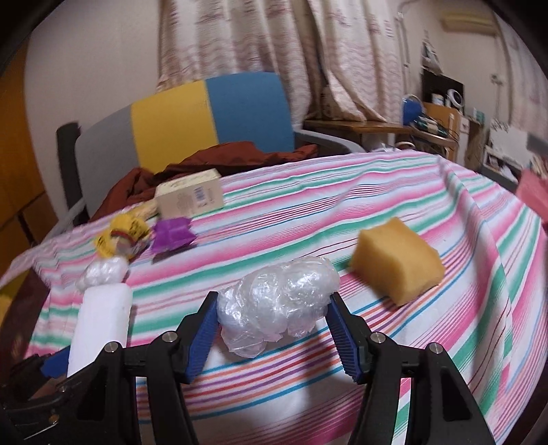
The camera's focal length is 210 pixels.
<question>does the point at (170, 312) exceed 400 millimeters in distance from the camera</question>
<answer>no</answer>
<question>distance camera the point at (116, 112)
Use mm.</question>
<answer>653 millimeters</answer>
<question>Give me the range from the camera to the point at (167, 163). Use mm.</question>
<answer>804 millimeters</answer>
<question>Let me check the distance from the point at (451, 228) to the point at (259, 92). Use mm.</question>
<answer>963 millimeters</answer>
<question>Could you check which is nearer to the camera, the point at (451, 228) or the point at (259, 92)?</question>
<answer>the point at (451, 228)</answer>
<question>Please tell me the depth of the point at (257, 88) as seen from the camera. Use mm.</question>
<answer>810 millimeters</answer>
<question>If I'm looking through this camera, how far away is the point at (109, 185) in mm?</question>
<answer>743 millimeters</answer>
